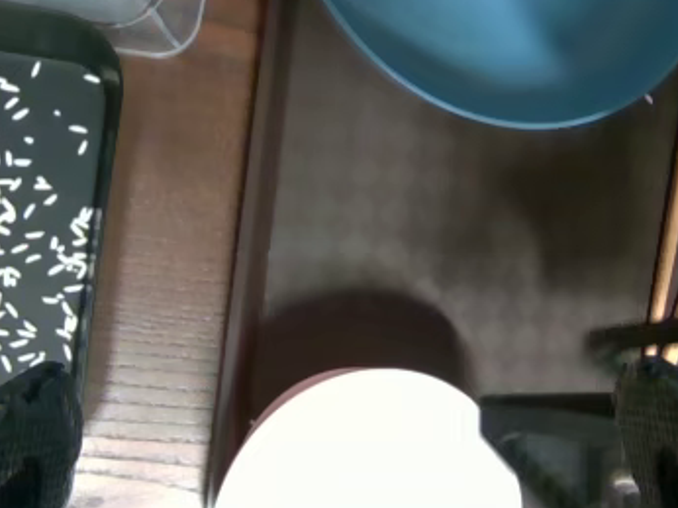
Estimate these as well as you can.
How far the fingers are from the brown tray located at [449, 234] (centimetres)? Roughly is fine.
21 cm
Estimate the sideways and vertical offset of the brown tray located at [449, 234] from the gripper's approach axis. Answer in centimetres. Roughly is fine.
5 cm right, 9 cm down
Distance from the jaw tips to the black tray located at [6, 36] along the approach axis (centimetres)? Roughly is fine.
18 cm
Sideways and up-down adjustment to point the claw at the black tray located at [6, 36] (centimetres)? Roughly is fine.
13 cm left, 1 cm up
